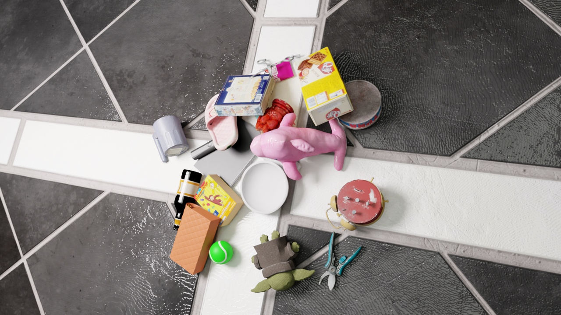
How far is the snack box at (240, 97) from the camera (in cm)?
116.8
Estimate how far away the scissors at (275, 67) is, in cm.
120.0
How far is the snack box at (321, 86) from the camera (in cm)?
109.4
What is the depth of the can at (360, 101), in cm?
110.1
